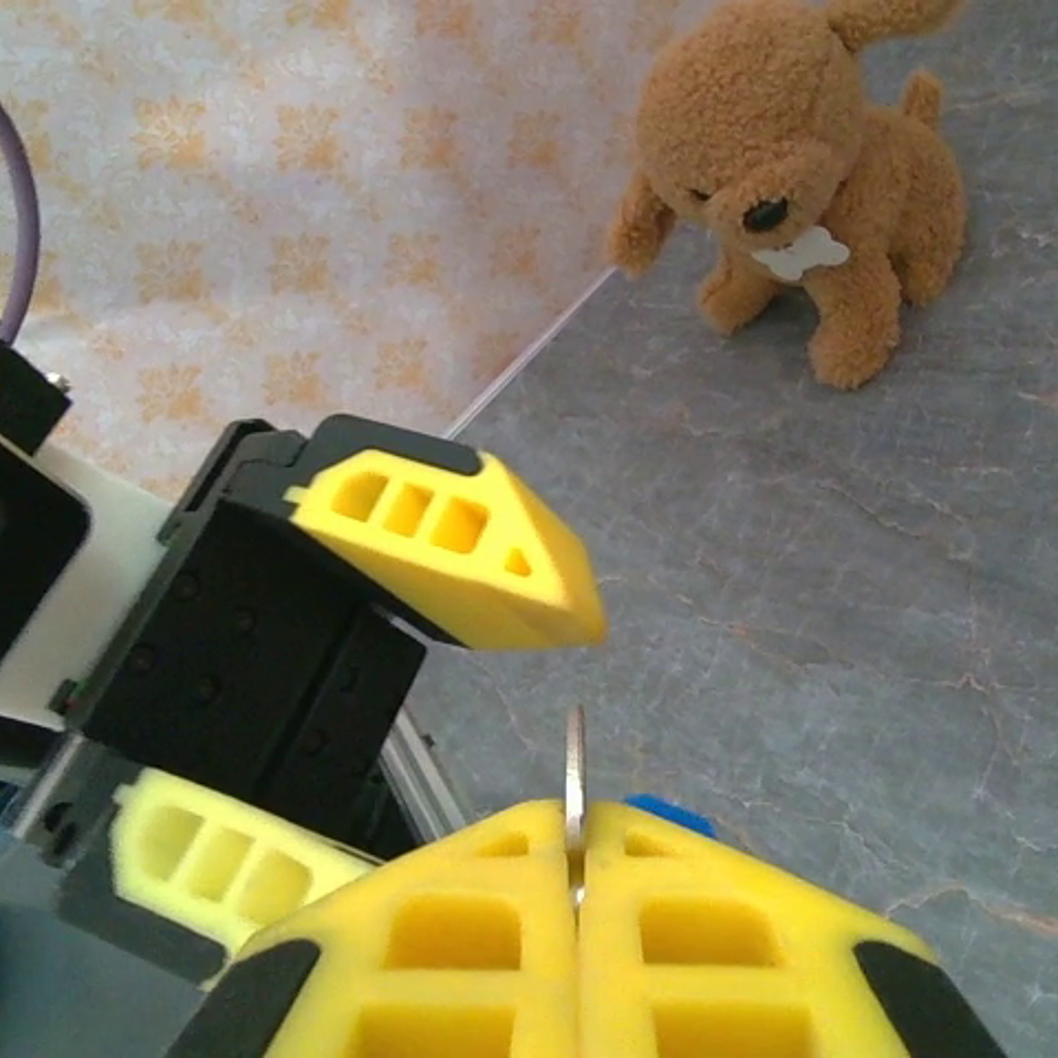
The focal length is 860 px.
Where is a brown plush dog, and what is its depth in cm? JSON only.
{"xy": [827, 192], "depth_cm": 43.3}
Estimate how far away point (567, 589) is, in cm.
14.5
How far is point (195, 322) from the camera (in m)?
0.658
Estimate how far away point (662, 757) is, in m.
0.468
